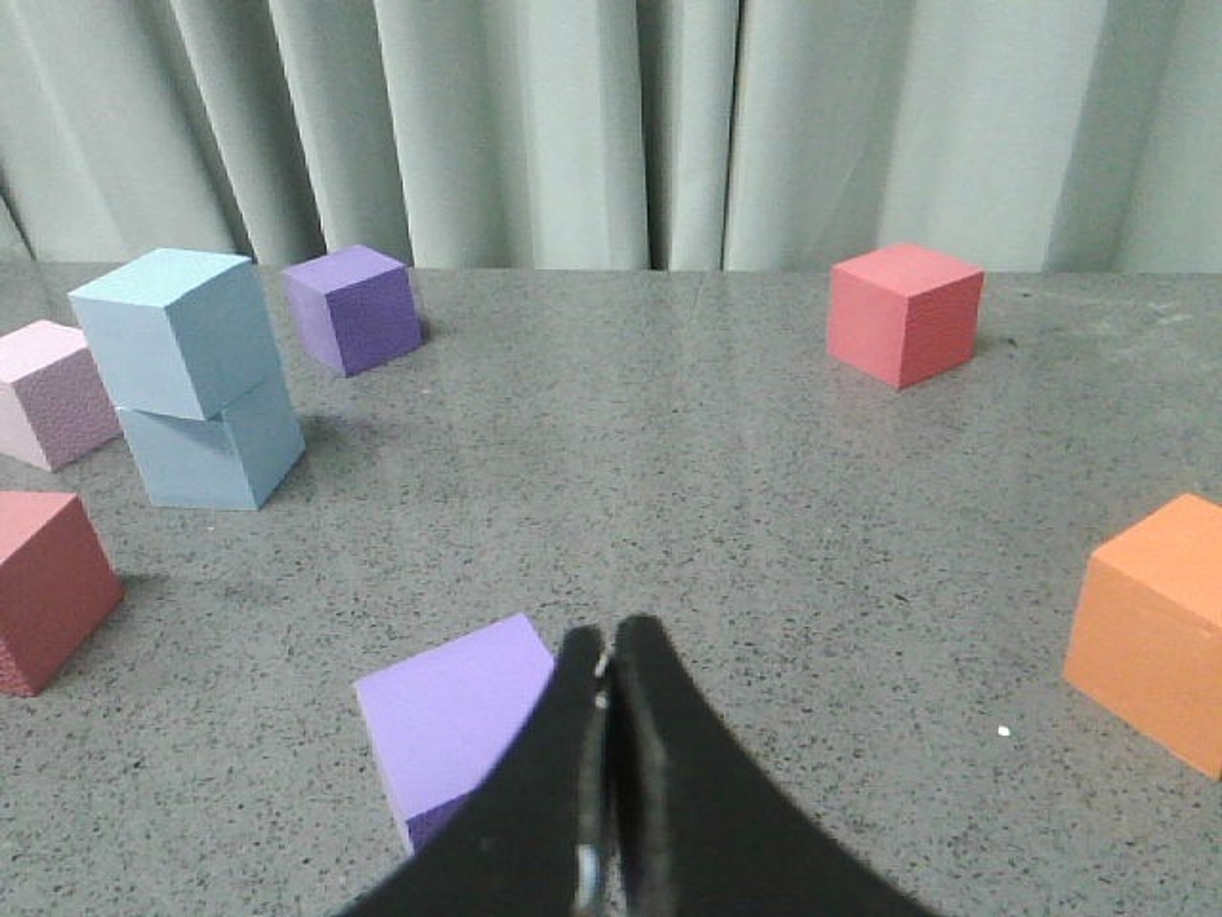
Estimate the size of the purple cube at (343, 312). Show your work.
Real size ≈ 8.1 cm
Edges: (297, 328), (410, 291)
Size in pixels = √((410 - 297)² + (328 - 291)²) = 119 px
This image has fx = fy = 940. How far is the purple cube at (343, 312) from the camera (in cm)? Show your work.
Distance = focal length · real size / size in pixels = 940 · 8.1 / 119 = 64.0 cm
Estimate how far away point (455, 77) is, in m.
0.710
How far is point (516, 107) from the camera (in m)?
0.717
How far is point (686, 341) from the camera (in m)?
0.626
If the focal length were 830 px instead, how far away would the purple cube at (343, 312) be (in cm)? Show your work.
Distance = focal length · real size / size in pixels = 830 · 8.1 / 119 = 56.5 cm
